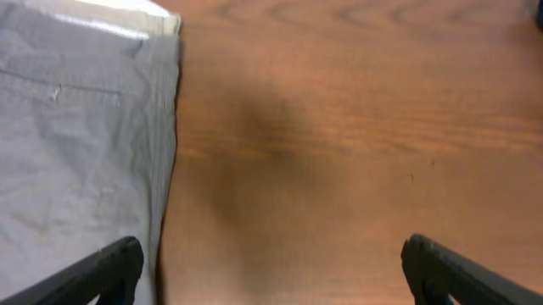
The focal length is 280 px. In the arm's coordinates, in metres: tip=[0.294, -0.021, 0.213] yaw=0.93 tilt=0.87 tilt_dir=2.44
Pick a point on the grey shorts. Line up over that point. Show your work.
Grey shorts: at (87, 92)
Spot straight below the gripper: (255, 266)
Offset right in the image ≈ -0.204 m
Offset up in the image ≈ 0.183 m
Image right, in the arm's axes = (cos(yaw), sin(yaw)) = (cos(0.93), sin(0.93)) = (0.598, 0.802)
Image up, in the arm's axes = (-sin(yaw), cos(yaw)) = (-0.802, 0.598)
Move = offset right × image right + offset up × image up = -0.204 × (0.598, 0.802) + 0.183 × (-0.802, 0.598) = (-0.269, -0.054) m
Target = tip + move = (0.294, -0.021) + (-0.269, -0.054) = (0.025, -0.075) m
Length of the move = √((-0.269)² + (-0.054)²) = 0.274 m
Already lined up (within 0.02 m)? 0.274 ≥ 0.02, so no
